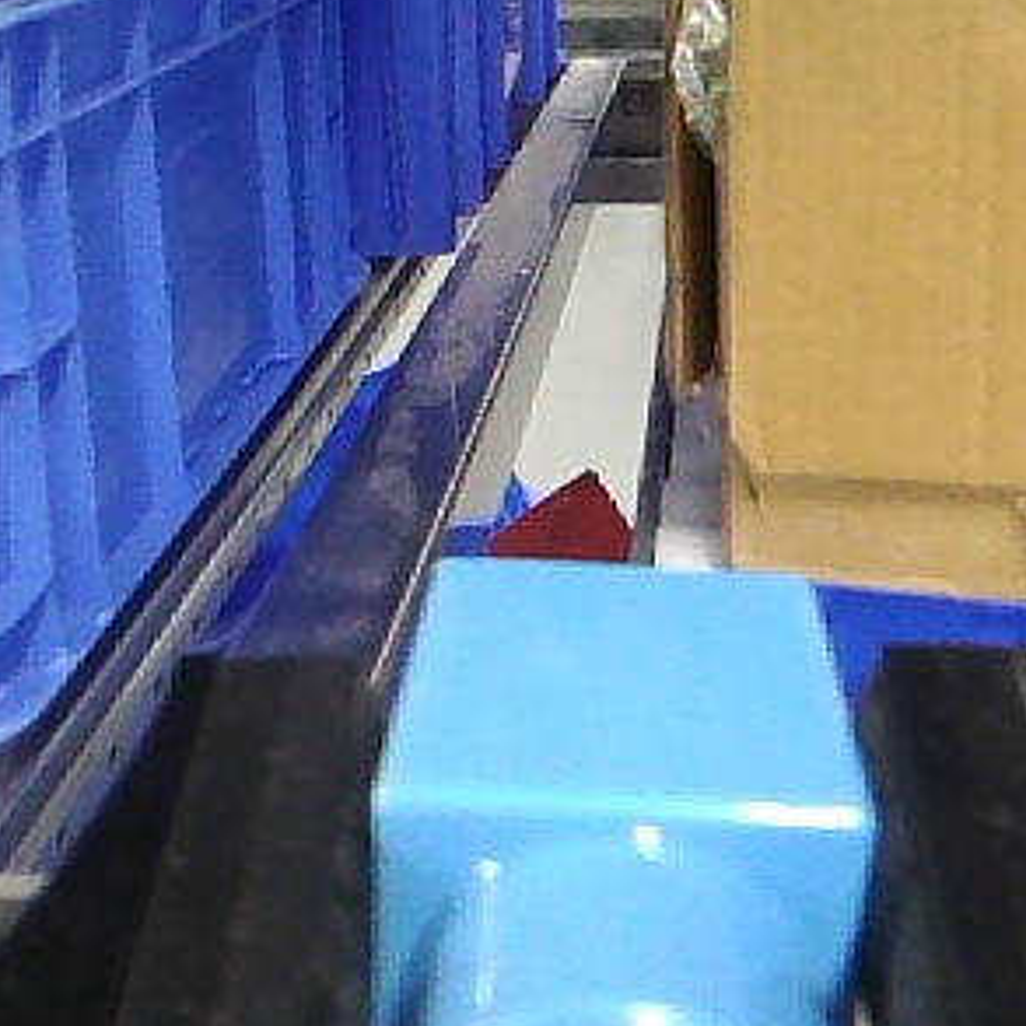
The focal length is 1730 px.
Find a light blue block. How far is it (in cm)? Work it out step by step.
Pixel: (621, 793)
Endpoints: (379, 882), (863, 882)
Apparent size = 863 − 379 = 484 px
True size ≈ 2.8 cm
Depth = focal length × true size ÷ apparent size = 1730 × 2.8 ÷ 484 = 10.0 cm
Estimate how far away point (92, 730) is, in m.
0.43
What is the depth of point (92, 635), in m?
0.42
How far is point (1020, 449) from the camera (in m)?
0.44
